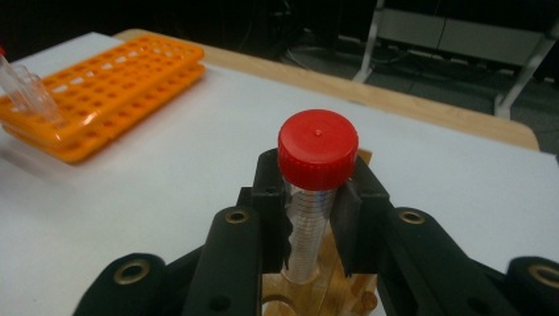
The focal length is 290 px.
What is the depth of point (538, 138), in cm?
132.1
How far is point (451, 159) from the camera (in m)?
0.333
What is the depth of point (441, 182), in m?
0.308
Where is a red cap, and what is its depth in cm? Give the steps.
Position in the image: (317, 140)
Endpoints: (278, 150), (356, 150)
Apparent span = 356 - 278 = 78 px
Real span ~ 2.0 cm
Depth = focal length * real span / apparent span = 290 * 2.0 / 78 = 7.4 cm
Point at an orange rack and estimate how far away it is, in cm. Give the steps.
Position in the image: (107, 91)
Endpoints: (20, 138), (202, 55)
Apparent span = sqrt((202 - 20)**2 + (138 - 55)**2) = 200 px
Real span ~ 24.2 cm
Depth = focal length * real span / apparent span = 290 * 24.2 / 200 = 35.1 cm
